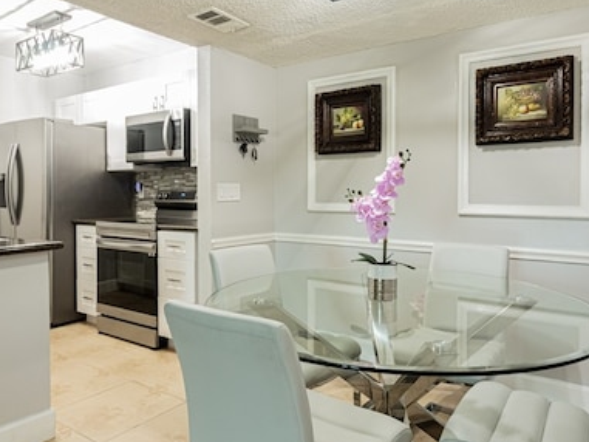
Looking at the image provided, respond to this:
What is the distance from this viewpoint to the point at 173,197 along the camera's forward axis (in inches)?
151

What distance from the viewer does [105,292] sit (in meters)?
3.88

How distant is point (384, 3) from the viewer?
93.3 inches

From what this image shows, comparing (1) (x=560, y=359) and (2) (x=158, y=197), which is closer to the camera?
(1) (x=560, y=359)

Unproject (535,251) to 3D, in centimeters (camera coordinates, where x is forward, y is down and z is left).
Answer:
(250, 18, -143)

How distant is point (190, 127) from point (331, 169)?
117 cm

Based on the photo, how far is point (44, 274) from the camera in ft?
7.39

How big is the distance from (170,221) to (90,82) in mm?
2560

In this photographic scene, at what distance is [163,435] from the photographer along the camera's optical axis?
7.49 ft

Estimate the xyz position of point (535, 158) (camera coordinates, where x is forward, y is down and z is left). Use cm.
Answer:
(247, -37, -143)

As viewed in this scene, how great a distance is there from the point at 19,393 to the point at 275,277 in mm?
1329

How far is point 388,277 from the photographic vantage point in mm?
2025

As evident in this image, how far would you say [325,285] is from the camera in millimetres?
2356

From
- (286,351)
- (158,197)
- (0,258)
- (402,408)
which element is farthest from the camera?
(158,197)

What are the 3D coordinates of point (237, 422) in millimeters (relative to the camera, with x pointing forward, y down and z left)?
(1138, 507, 140)

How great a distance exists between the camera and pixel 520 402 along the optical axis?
150 cm

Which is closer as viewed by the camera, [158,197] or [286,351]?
[286,351]

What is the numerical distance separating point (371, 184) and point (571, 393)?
1.76m

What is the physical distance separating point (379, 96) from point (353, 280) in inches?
55.1

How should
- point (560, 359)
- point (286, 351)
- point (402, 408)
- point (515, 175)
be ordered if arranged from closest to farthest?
1. point (286, 351)
2. point (560, 359)
3. point (402, 408)
4. point (515, 175)

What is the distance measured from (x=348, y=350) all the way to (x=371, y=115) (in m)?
2.07

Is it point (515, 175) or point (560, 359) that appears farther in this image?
point (515, 175)

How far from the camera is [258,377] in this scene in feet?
3.39
